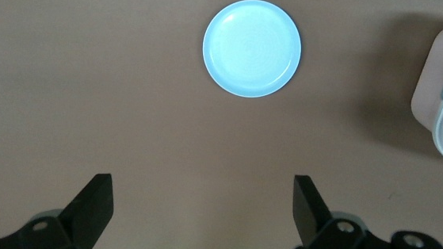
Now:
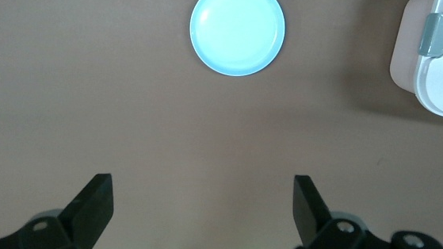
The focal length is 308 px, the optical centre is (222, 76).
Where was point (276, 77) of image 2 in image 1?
[289, 100]
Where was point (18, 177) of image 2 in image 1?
[34, 172]
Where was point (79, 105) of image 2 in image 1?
[92, 111]
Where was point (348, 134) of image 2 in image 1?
[359, 165]
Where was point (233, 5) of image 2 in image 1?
[248, 25]
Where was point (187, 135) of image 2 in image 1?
[194, 149]
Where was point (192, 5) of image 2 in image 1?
[206, 22]
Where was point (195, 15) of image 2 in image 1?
[209, 32]
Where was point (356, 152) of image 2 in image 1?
[366, 184]
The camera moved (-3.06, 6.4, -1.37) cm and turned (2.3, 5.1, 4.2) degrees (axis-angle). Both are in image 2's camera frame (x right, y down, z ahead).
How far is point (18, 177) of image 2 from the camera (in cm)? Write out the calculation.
In image 1: (34, 172)
Lens distortion: small
Without the rotation = (34, 172) rotated by (-2.3, -5.1, -4.2) degrees = (0, 208)
Parallax in y = 208 - 177 = 31 px
Pixels from centre = 208 - 76 = 132 px
Depth = (focal length * move down - pixels from centre * move ahead) / parallax = (308 * 6.4 - 132 * (-1.37)) / 31 = (1971.2 - (-180.84)) / 31 = 2152.04 / 31 = 69.4 cm
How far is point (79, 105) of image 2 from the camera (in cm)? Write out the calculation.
In image 1: (92, 111)
Lens distortion: small
Without the rotation = (92, 111) rotated by (-2.3, -5.1, -4.2) degrees = (61, 136)
Parallax in y = 136 - 105 = 31 px
Pixels from centre = 136 - 76 = 60 px
Depth = (focal length * move down - pixels from centre * move ahead) / parallax = (308 * 6.4 - 60 * (-1.37)) / 31 = (1971.2 - (-82.2)) / 31 = 2053.4 / 31 = 66.2 cm
